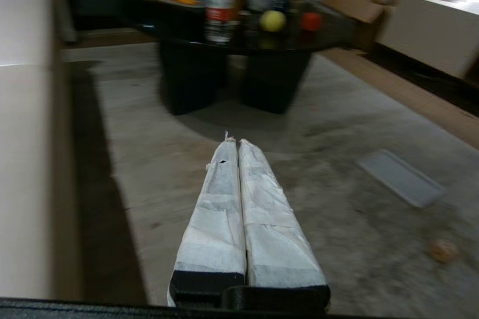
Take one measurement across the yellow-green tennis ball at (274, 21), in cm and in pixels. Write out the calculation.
Real size ~ 8.3 cm
Endpoints: (260, 21), (285, 21)
Size in pixels = 285 - 260 = 25 px
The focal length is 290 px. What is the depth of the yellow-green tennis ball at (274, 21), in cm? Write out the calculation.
Distance = focal length * real size / size in pixels = 290 * 8.3 / 25 = 96.3 cm
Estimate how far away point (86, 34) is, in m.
2.018
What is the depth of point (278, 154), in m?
1.171
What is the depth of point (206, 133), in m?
1.248
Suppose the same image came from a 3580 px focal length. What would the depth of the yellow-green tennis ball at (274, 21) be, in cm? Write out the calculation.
Distance = focal length * real size / size in pixels = 3580 * 8.3 / 25 = 1188.6 cm
